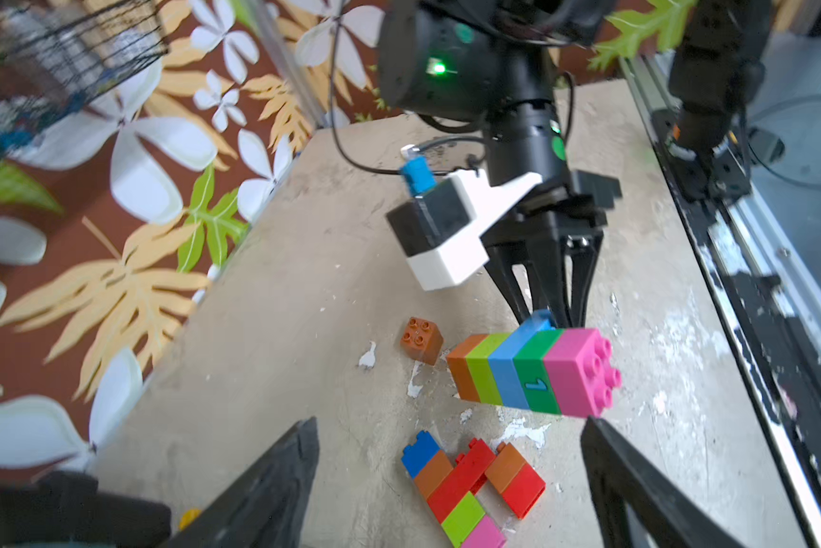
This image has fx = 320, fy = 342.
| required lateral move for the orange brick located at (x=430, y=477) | left |
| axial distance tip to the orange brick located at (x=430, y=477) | 10.2cm |
